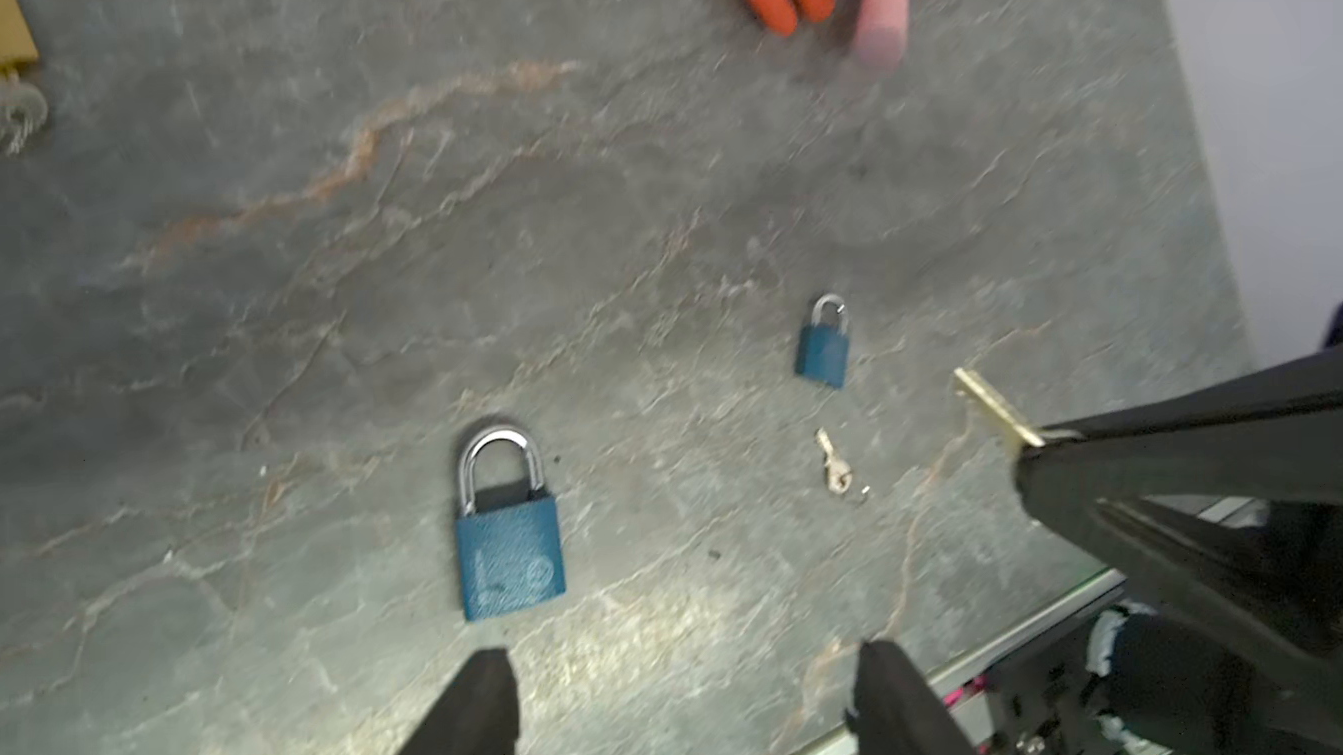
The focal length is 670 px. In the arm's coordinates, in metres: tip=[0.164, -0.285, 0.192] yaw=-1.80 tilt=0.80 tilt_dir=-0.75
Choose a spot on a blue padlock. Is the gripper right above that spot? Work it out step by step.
Blue padlock: at (511, 570)
Where the gripper would land: (447, 545)
Gap right in the picture ≈ 0.021 m
Gap up in the picture ≈ -0.007 m
Picture right, in the arm's axes = (cos(yaw), sin(yaw)) = (cos(-1.80), sin(-1.80)) = (-0.227, -0.974)
Picture up, in the arm's axes = (-sin(yaw), cos(yaw)) = (0.974, -0.227)
Move = gap right × picture right + gap up × picture up = 0.021 × (-0.227, -0.974) + (-0.007) × (0.974, -0.227) = (-0.012, -0.019) m
Goal = tip + move = (0.164, -0.285) + (-0.012, -0.019) = (0.152, -0.304) m
Distance to move = √((-0.012)² + (-0.019)²) = 0.022 m
Lined up (within 0.02 m)? 0.022 ≥ 0.02, so no
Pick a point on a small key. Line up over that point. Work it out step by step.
Small key: at (831, 457)
Where the gripper would land: (447, 545)
Gap right in the picture ≈ 0.178 m
Gap up in the picture ≈ 0.030 m
Picture right, in the arm's axes = (cos(yaw), sin(yaw)) = (cos(-1.80), sin(-1.80)) = (-0.227, -0.974)
Picture up, in the arm's axes = (-sin(yaw), cos(yaw)) = (0.974, -0.227)
Move = gap right × picture right + gap up × picture up = 0.178 × (-0.227, -0.974) + 0.030 × (0.974, -0.227) = (-0.011, -0.180) m
Goal = tip + move = (0.164, -0.285) + (-0.011, -0.180) = (0.153, -0.465) m
Distance to move = √((-0.011)² + (-0.180)²) = 0.180 m
Already lined up (within 0.02 m)? 0.180 ≥ 0.02, so no
